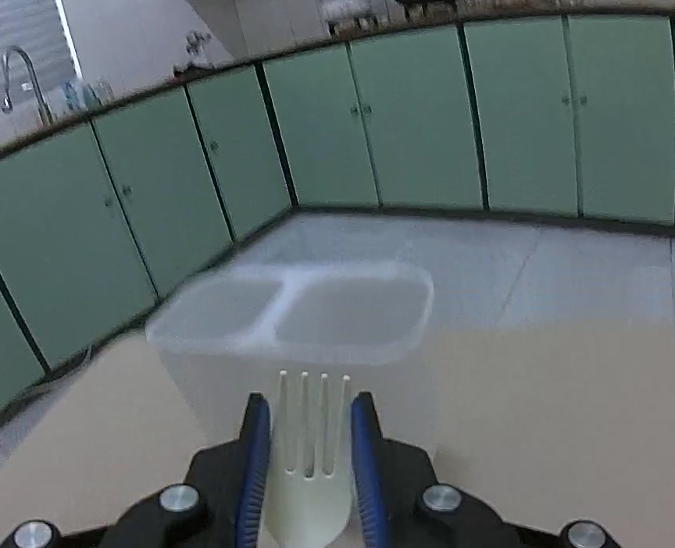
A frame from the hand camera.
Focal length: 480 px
Tell me how far into the scene the fork sits, measured from the camera. [centimetres] Roughly is fine.
=> 12
Where in the image do you see a desk, and how far from the camera (in centimetres)?
=> <582, 407>, 29cm
what depth is the container at <301, 320> at
[centimetres] Roughly is fine.
=> 25
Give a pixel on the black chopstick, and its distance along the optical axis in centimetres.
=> no black chopstick in view
Estimate the real-world distance between the spot at pixel <655, 203> and the spot at pixel <409, 193>. [centimetres] Roughly is fine.
=> 97
